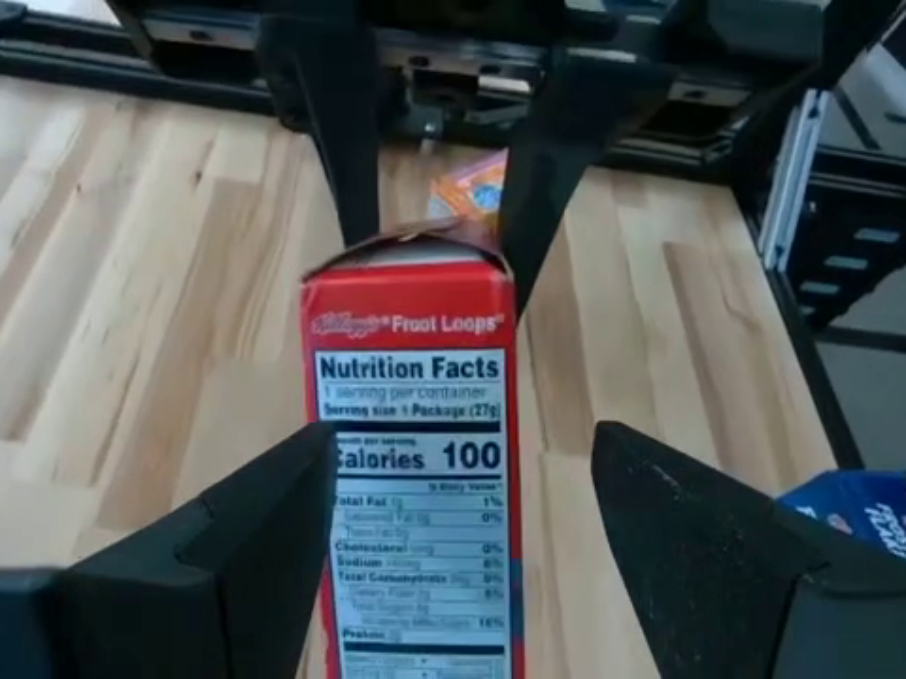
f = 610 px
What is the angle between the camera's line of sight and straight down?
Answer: 37°
